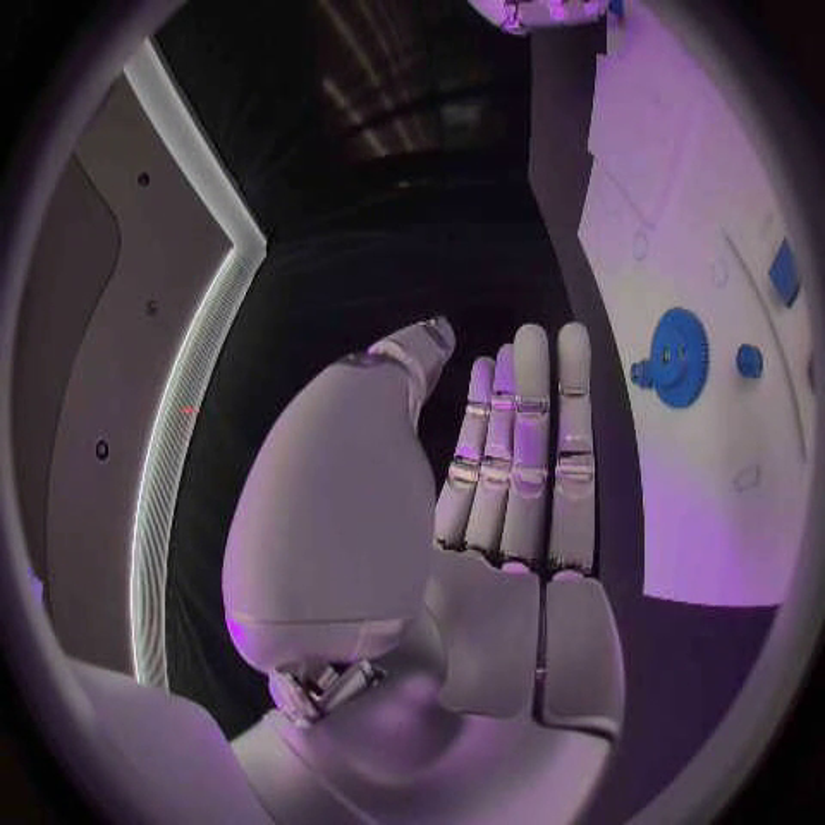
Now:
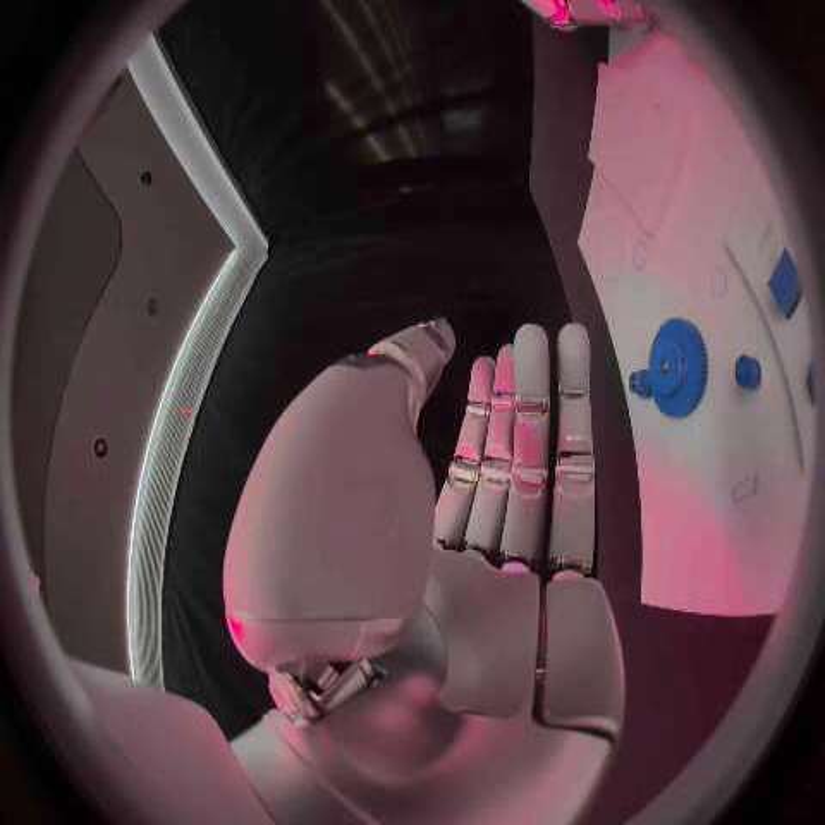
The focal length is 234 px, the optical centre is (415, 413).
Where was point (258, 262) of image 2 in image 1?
[257, 260]
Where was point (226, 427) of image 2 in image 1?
[226, 426]
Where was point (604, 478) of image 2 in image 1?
[604, 474]
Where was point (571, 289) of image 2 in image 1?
[571, 282]
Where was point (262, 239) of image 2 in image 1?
[260, 238]
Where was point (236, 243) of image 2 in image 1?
[234, 242]
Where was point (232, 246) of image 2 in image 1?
[231, 245]
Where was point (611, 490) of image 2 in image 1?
[612, 485]
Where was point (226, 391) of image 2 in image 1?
[226, 390]
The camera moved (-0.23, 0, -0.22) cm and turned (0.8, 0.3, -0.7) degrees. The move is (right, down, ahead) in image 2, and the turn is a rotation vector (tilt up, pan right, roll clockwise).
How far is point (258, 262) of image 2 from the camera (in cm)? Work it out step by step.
Same point in image 1: (257, 260)
Lens distortion: too large to triangulate
Estimated depth ≈ 133.5 cm
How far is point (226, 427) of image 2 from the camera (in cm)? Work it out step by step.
Same point in image 1: (226, 426)
Lens distortion: too large to triangulate
Estimated depth ≈ 89.3 cm
